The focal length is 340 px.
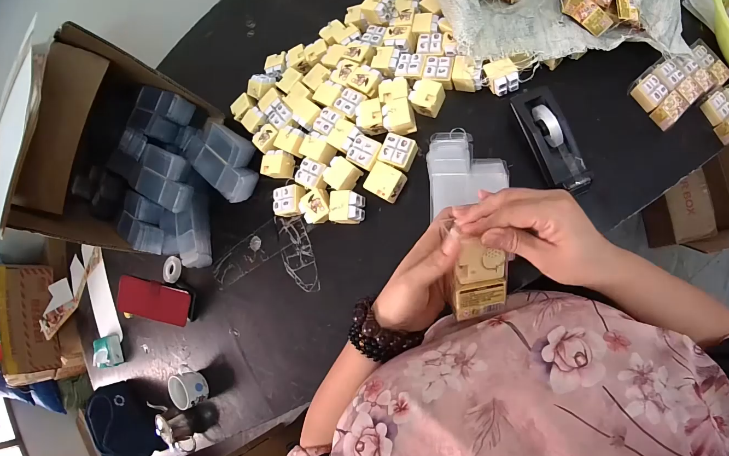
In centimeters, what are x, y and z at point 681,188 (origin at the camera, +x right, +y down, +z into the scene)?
(83.2, -13.7, 59.3)

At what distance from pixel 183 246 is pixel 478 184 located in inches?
21.93

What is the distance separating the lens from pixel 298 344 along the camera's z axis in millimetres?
545

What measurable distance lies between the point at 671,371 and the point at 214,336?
727 millimetres

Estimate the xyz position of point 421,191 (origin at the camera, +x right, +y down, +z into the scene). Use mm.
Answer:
(84, -55, 491)

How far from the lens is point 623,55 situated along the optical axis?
0.372 meters

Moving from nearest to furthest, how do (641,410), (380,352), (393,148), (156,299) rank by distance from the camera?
(641,410) → (380,352) → (393,148) → (156,299)

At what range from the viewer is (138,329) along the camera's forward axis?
76.9cm

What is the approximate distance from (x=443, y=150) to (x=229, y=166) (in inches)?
15.08

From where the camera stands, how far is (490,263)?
27.7cm

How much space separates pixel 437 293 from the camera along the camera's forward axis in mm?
324

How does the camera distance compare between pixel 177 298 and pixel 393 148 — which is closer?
pixel 393 148

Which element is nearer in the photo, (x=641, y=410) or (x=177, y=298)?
(x=641, y=410)

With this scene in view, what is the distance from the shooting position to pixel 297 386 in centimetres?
53.8

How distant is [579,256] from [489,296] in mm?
93

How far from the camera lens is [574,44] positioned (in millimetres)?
371

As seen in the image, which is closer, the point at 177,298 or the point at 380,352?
the point at 380,352

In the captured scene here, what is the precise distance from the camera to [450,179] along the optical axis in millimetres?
415

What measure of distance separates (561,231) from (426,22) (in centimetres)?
43.5

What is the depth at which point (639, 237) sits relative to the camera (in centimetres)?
82.4

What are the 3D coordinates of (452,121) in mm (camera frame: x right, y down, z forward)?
(129, -165, 485)

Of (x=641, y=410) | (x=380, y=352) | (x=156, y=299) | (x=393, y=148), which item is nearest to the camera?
(x=641, y=410)

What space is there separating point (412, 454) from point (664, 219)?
0.951 metres
